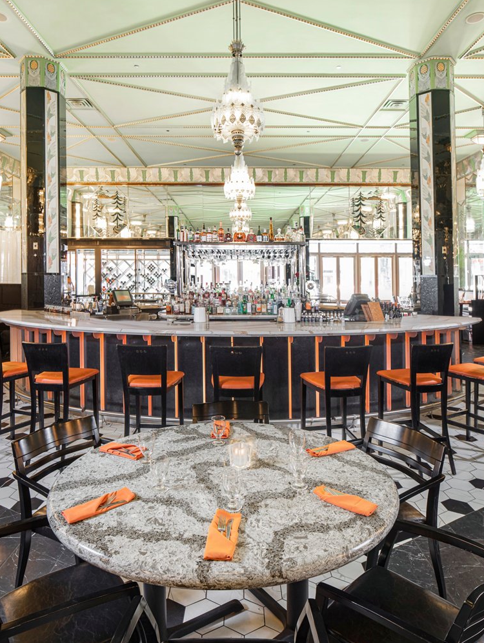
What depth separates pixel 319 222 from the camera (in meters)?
12.7

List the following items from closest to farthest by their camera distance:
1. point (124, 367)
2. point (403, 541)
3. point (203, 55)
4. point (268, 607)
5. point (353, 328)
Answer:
point (268, 607) < point (403, 541) < point (124, 367) < point (353, 328) < point (203, 55)

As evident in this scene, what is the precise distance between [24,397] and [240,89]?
15.4ft

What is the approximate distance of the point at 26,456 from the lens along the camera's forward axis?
2095 mm

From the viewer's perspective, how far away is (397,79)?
6585mm

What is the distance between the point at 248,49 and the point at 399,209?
7783mm

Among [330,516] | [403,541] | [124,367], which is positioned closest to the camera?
[330,516]

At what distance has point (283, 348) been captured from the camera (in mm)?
4792

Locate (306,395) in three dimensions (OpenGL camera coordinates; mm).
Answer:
(711, -796, -4830)

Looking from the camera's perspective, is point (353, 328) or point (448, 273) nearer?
point (353, 328)

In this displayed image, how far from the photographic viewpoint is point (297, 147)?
31.4 feet

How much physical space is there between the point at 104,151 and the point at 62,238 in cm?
452

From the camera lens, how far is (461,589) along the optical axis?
8.02 feet

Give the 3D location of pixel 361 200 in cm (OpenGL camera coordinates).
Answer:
(335, 341, -1193)

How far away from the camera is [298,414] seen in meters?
4.88

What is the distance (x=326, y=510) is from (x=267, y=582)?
407 mm

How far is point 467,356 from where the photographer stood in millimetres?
8695

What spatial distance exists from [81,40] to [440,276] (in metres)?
5.88

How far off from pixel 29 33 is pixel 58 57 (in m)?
0.58

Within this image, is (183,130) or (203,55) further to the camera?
(183,130)

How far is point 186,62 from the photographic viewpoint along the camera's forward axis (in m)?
5.96

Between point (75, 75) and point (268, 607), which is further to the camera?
point (75, 75)

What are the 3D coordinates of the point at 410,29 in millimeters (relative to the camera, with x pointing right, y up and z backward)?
(2136, 3719, -5249)
